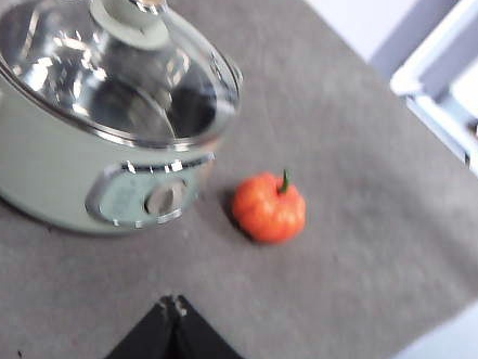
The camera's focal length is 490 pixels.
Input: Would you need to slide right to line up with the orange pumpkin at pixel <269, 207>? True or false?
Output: True.
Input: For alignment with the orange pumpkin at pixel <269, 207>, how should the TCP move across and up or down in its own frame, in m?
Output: Right: 0.104m and down: 0.108m.
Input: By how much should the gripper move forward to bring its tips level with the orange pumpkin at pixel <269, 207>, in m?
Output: Around 0.382m.
